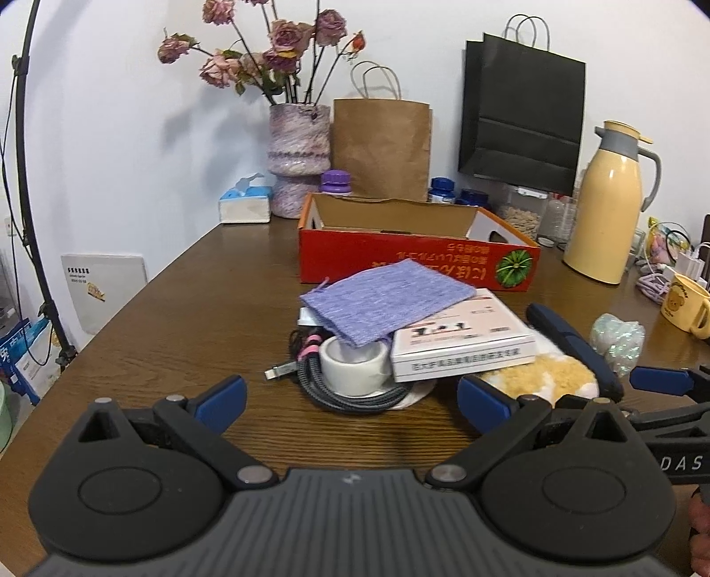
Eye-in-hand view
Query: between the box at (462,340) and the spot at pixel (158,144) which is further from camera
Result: The spot at pixel (158,144).
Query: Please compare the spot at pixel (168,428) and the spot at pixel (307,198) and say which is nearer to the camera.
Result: The spot at pixel (168,428).
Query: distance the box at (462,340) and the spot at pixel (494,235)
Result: About 387 millimeters.
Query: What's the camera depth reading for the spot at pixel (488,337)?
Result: About 205 millimeters.
